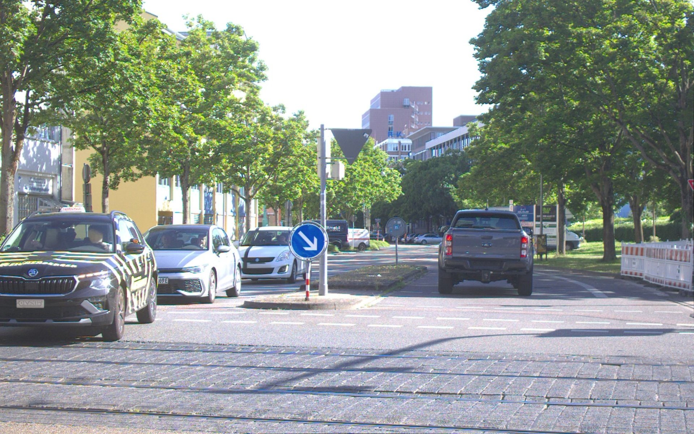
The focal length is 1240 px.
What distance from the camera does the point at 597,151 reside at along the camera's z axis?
172 ft

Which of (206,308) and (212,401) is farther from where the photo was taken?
(206,308)

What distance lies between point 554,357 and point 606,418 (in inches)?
167

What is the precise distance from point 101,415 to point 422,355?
5093 mm

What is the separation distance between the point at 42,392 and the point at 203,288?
11968 mm

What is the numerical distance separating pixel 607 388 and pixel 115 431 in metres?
4.47

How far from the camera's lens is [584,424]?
8548 mm

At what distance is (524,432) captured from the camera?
8310 millimetres

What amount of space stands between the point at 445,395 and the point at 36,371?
151 inches

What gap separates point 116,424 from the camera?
8.51 m

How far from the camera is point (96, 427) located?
8.34 meters

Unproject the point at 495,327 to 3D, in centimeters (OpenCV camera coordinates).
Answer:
(211, 159, 1725)

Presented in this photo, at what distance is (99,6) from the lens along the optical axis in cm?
3863

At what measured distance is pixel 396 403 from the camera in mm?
9639

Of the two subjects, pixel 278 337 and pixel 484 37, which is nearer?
pixel 278 337

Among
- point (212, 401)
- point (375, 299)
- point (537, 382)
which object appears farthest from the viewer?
point (375, 299)

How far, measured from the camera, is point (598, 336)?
15878 mm

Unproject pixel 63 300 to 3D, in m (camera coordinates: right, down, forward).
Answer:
(-3.12, 0.97, 13.74)

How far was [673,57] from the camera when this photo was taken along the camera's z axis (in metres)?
46.5

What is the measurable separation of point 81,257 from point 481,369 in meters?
5.22

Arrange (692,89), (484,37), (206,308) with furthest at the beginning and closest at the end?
(484,37)
(692,89)
(206,308)

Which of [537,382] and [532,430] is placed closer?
[532,430]

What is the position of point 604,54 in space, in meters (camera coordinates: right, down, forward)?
(9.09, -5.48, 43.33)
